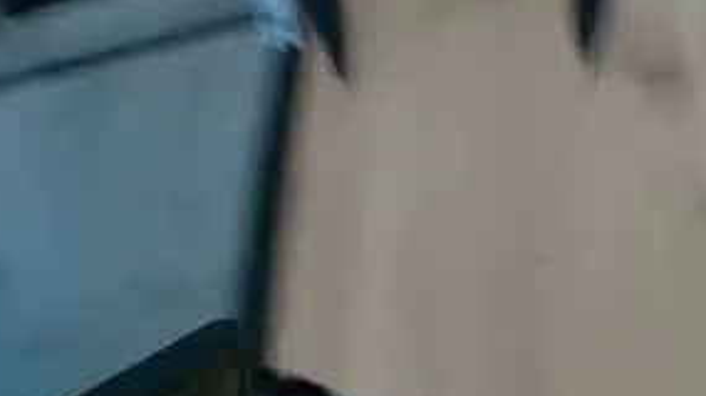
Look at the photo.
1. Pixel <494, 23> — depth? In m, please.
0.499 meters
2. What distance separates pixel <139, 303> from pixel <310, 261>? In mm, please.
1222 millimeters
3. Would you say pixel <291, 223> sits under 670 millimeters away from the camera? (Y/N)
Y
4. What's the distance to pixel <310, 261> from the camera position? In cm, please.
45.4 centimeters
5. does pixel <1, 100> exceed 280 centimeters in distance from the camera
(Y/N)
N
